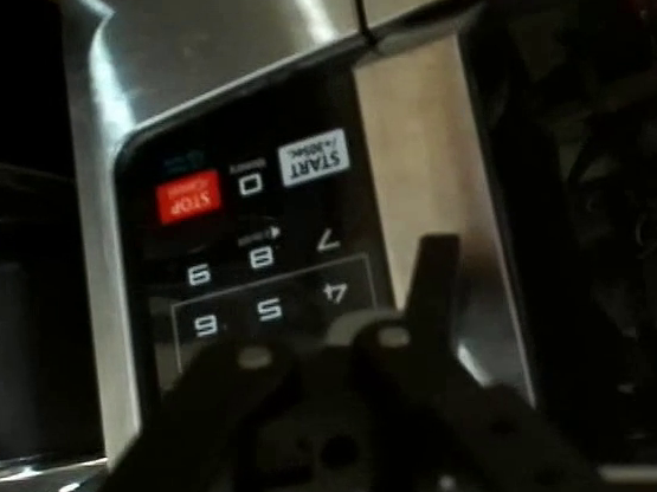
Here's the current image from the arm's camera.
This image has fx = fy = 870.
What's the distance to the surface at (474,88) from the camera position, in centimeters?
17.2 centimeters
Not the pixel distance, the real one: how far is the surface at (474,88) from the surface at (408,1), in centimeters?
5.4 centimeters
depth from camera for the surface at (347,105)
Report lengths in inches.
8.9 inches
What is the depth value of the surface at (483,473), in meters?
0.087 meters
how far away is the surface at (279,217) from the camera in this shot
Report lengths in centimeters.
23.3 centimeters
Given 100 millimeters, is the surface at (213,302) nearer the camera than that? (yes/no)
no
